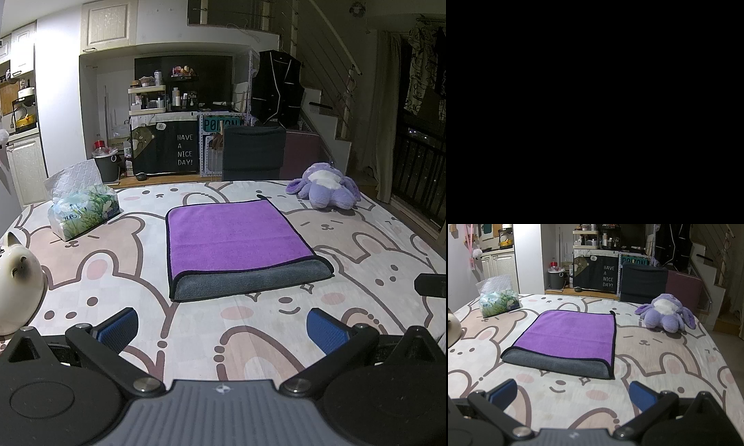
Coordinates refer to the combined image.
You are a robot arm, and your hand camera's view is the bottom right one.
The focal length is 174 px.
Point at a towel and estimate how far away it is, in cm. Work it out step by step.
Location: (567, 337)
Endpoints: (514, 341), (615, 345)
Apparent size = √((615 - 514)² + (345 - 341)²) = 101 px
Physical size ≈ 30.6 cm
Depth = focal length · physical size / apparent size = 174 · 30.6 / 101 = 52.7 cm
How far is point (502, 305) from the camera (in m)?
0.69
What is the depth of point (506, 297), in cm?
68.8
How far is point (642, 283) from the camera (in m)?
1.24
